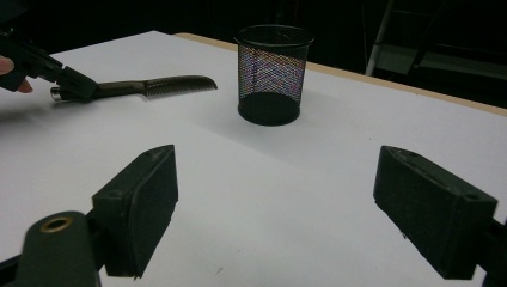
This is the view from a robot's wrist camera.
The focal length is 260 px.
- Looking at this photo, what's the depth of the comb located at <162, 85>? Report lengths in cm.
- 37.5 cm
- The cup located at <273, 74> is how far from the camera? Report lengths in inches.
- 11.1 in
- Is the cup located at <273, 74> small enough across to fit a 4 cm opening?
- no
